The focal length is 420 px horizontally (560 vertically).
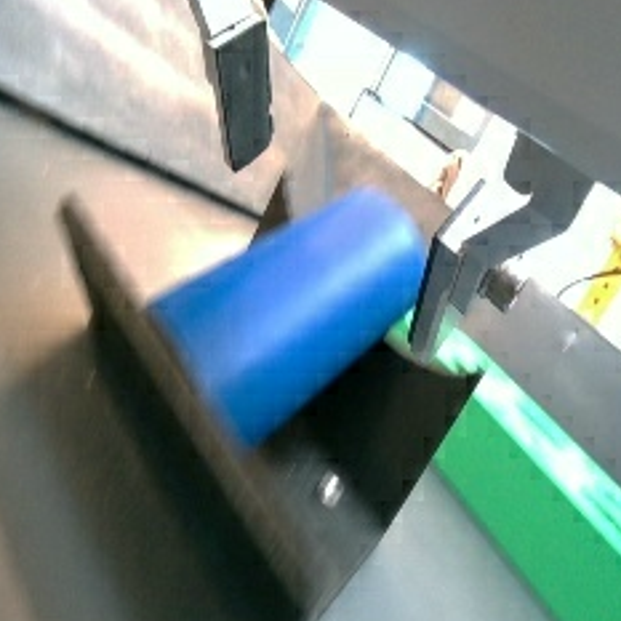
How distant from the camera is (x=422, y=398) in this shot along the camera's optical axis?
0.570 feet

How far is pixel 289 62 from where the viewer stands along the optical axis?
60.8 cm

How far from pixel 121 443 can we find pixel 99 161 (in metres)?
0.221

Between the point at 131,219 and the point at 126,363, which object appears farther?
the point at 131,219

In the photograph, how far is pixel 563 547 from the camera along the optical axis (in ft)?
0.794

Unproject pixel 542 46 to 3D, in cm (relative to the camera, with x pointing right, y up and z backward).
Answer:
(3.4, 2.9, -6.1)

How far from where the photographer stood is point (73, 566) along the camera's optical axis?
0.324ft

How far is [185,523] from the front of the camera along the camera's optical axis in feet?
0.417

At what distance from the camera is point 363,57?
117.97 inches

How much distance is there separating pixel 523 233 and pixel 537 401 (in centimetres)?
50.2

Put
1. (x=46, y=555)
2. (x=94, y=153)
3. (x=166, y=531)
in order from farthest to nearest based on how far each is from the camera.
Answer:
(x=94, y=153) > (x=166, y=531) > (x=46, y=555)

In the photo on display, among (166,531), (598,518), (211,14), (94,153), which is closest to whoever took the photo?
(166,531)

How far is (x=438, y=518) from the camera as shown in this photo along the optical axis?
0.240 m

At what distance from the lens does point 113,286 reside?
120 mm

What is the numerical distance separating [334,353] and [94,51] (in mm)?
291

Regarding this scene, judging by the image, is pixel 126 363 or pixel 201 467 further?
pixel 126 363

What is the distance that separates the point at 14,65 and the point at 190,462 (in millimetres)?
259

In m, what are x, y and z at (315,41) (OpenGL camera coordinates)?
(0.041, 1.552, -3.175)

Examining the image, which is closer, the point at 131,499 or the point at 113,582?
the point at 113,582

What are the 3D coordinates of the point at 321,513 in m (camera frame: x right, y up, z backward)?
(0.004, -0.059, -0.161)

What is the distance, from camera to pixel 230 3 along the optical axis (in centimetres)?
14.5

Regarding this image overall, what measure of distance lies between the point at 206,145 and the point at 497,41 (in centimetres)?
38.7

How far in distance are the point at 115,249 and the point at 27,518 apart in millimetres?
142
